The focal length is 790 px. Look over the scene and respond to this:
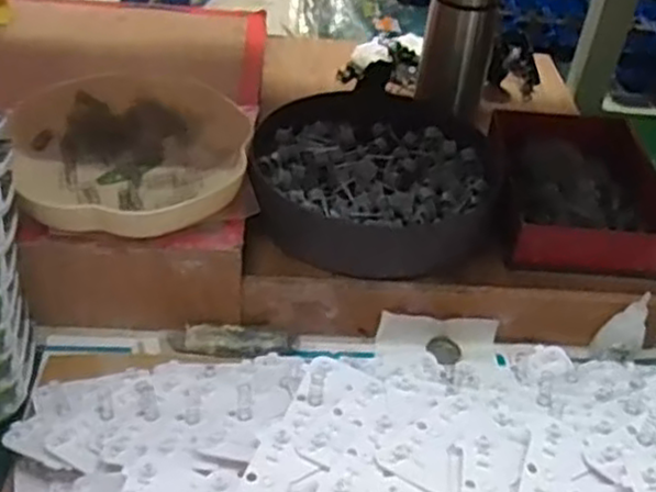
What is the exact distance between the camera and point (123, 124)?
0.677m

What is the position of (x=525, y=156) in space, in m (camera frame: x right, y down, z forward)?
(0.170, -0.077, 0.684)

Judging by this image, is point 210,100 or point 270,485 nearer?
point 270,485

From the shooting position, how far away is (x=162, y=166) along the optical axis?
0.656 meters

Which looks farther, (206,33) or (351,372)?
(206,33)

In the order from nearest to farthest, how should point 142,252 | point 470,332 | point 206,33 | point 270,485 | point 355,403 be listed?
1. point 270,485
2. point 355,403
3. point 142,252
4. point 470,332
5. point 206,33

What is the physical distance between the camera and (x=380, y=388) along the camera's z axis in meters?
0.512

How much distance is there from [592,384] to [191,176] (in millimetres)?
345

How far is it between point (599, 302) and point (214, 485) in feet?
1.187

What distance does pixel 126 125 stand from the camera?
67.7 cm

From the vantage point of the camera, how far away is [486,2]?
0.715m

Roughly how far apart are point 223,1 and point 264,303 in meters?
0.706

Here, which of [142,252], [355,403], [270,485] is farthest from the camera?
[142,252]

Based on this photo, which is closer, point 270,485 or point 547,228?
point 270,485

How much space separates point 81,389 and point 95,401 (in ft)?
0.096

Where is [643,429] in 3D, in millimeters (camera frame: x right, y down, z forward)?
(186, 108, 469)

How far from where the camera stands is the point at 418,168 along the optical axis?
704 mm

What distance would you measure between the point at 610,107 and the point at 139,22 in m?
0.583

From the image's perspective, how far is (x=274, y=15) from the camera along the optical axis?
1148 millimetres

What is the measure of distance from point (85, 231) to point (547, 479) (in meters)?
0.361

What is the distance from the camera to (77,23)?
0.859m

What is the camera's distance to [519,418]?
1.595 feet

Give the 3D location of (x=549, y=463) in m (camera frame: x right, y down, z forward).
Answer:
(0.124, 0.122, 0.444)
